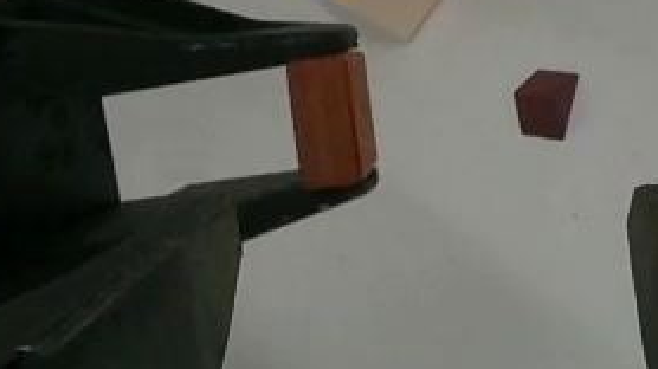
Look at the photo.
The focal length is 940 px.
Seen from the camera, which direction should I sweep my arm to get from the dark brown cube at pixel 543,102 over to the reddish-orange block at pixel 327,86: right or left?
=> left
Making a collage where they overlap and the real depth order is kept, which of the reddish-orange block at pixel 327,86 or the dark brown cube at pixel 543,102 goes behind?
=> the dark brown cube
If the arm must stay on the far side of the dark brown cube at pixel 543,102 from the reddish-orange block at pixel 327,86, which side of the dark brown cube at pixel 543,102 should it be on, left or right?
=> right
